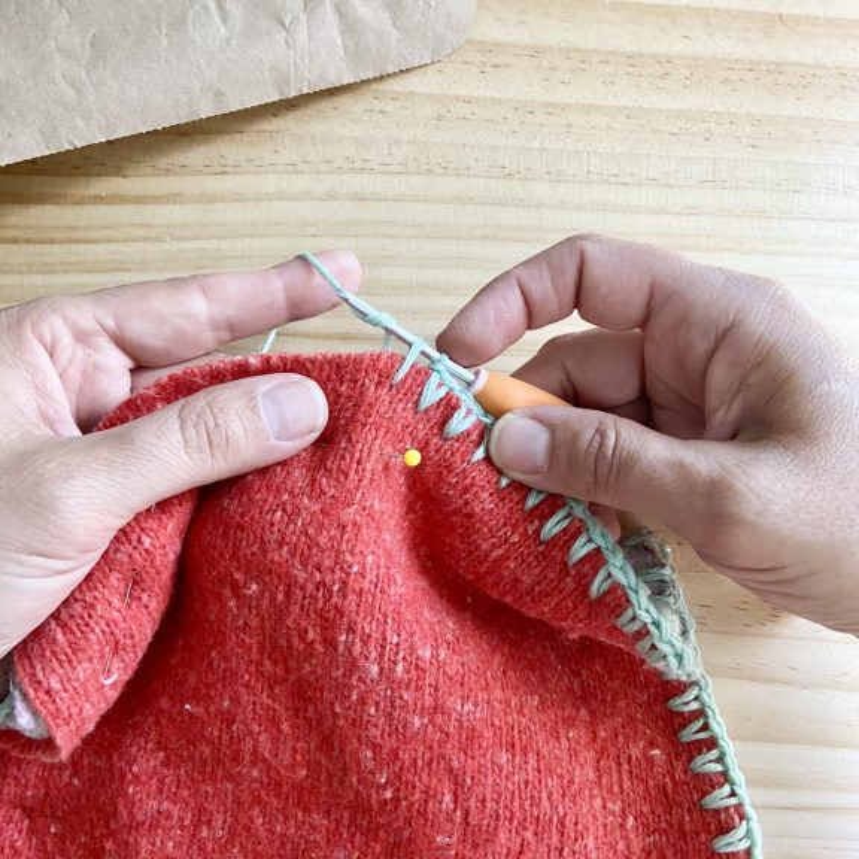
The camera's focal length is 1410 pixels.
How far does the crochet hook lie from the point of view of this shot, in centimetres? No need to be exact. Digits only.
39

